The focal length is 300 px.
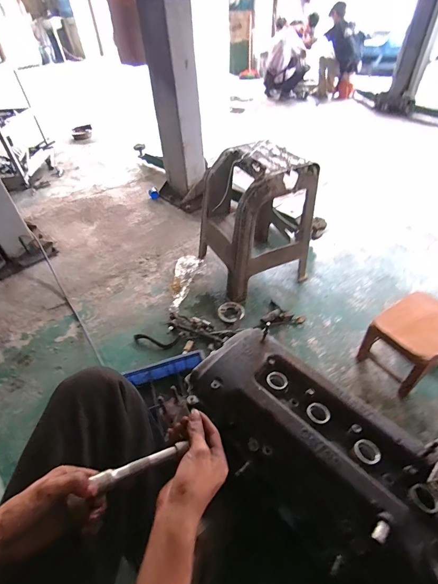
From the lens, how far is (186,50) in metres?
1.615

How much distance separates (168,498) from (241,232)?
1.098m

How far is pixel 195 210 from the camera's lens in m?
2.136

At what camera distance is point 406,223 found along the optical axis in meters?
2.104

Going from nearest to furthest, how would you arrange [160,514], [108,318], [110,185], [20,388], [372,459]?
[160,514], [372,459], [20,388], [108,318], [110,185]

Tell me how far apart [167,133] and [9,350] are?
5.812ft

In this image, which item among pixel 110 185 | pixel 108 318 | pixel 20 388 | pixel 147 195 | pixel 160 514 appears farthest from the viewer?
pixel 110 185

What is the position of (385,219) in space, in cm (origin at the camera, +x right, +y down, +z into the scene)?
(117.1, -50.9, 216.1)

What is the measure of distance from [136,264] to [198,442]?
1511 millimetres

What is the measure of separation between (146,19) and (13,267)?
161.1 cm

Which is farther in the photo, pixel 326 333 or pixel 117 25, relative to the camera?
pixel 117 25

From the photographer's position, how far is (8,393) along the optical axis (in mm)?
1240

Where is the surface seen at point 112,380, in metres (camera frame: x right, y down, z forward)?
(-0.162, 0.135, 0.460)

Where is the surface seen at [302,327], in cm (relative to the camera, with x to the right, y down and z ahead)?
(39.3, 16.8, 143.4)

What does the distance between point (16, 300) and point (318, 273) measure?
164.8 centimetres

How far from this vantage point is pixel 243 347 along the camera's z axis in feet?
1.992

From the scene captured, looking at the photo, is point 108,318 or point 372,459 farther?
point 108,318

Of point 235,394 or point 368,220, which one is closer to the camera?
point 235,394

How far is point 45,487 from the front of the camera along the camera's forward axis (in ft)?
1.038

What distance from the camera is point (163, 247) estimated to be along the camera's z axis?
1905 millimetres

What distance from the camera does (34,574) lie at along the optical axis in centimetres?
38.0

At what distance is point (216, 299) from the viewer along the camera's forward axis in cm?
160.0

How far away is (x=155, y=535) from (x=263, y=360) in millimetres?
330
